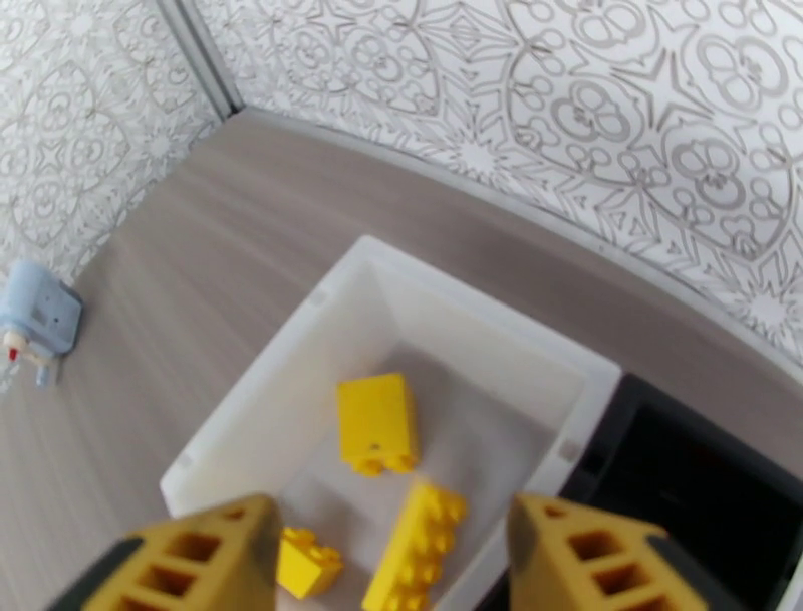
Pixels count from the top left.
**Counting pixel columns from the left edge, does the yellow brick at <310, 567> sit in a higher-numbered column than the yellow lego at <433, 512>?**
no

**Numbering them 1 and 2 from the left in this photo, which gets number 1, the yellow lego at <433, 512> or the yellow brick at <310, 567>?**
the yellow brick

